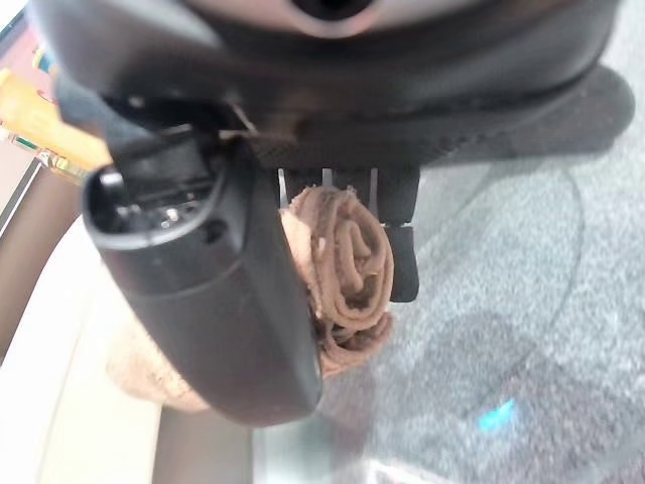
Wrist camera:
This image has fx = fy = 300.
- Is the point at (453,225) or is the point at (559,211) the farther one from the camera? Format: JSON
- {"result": "point at (453,225)"}
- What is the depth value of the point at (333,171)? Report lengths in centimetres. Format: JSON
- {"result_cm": 10.3}
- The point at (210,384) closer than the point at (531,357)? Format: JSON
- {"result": true}
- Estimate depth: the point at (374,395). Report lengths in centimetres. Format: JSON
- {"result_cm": 47.2}
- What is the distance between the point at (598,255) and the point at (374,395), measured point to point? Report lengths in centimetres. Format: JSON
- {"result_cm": 35.5}
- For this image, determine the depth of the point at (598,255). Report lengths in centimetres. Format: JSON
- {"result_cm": 37.9}
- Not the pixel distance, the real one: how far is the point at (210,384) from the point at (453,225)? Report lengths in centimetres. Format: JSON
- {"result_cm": 51.0}
